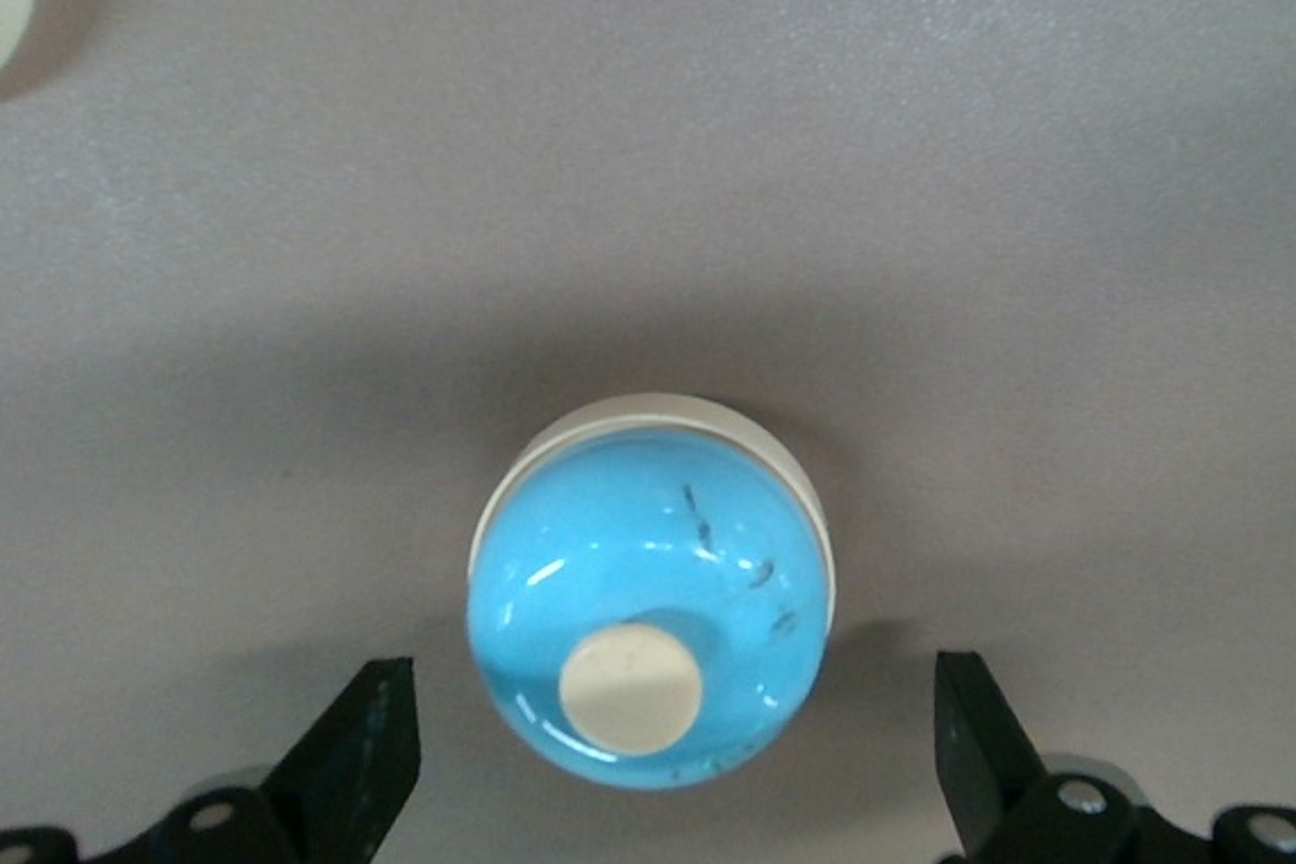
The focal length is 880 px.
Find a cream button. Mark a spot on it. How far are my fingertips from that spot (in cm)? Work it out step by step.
Where the fingertips would meet: at (674, 671), depth ≈ 16.4 cm
Cream button: at (630, 690), depth ≈ 11.6 cm
Ahead = object depth - fingertip depth = 11.6 - 16.4 = -4.8 cm
Right of the fingertips ≈ -0.3 cm
Down from the fingertips ≈ -1.5 cm
Straight-line distance = √(ahead² + right² + down²) = √((-4.8)² + (-0.3)² + (-1.5)²) = 5.0 cm
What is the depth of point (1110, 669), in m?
0.163
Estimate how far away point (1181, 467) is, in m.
0.155
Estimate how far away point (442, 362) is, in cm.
15.5
